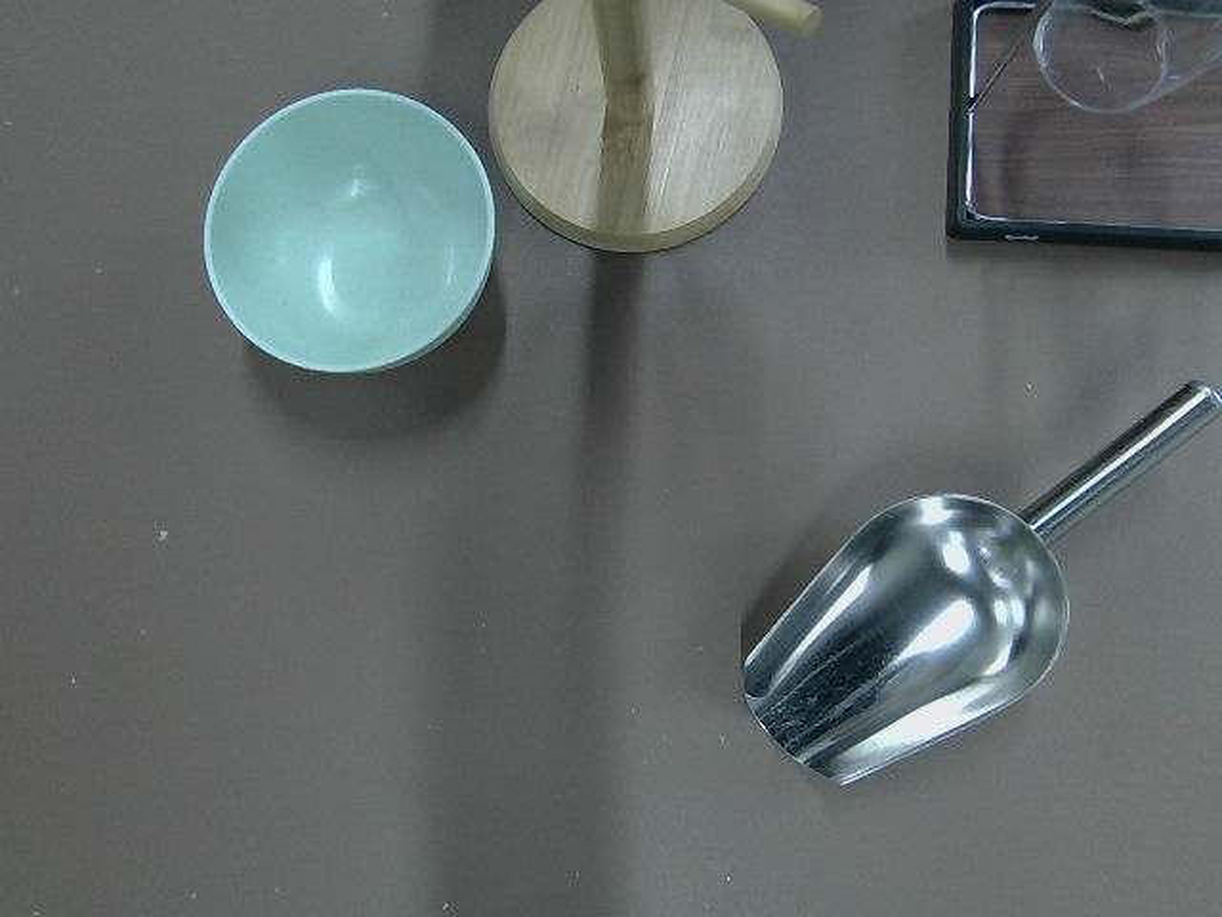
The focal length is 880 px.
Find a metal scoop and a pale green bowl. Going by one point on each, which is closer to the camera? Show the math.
Metal scoop: pixel (930, 621), depth ≈ 39.9 cm
Pale green bowl: pixel (350, 228), depth ≈ 45.0 cm
Comparison: 39.9 < 45.0
Closer: metal scoop
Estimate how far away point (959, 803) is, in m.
0.408
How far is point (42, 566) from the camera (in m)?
0.449
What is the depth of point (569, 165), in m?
0.447
